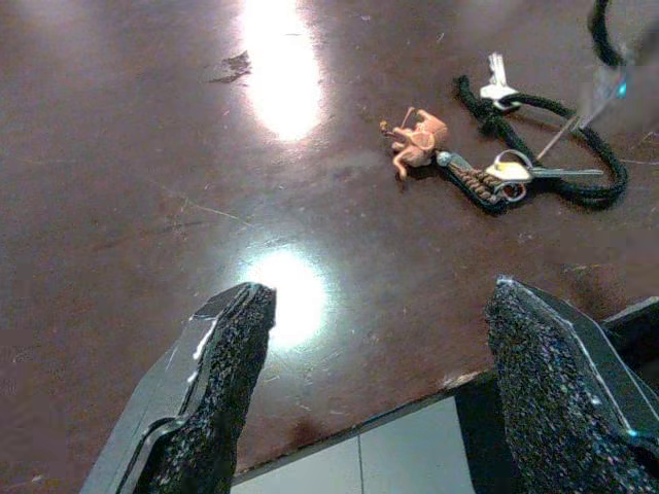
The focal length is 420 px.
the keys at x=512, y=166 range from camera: 7.8 inches.
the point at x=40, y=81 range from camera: 11.6 inches.
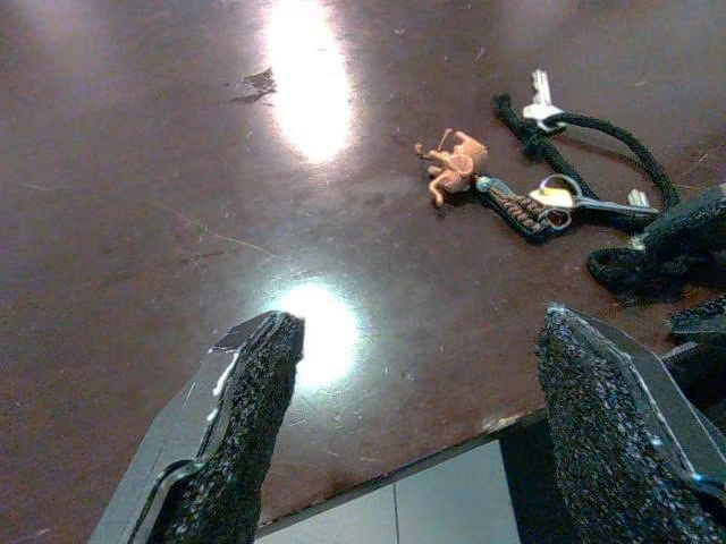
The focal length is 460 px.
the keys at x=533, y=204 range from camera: 7.5 inches.
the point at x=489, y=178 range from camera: 8.1 inches.
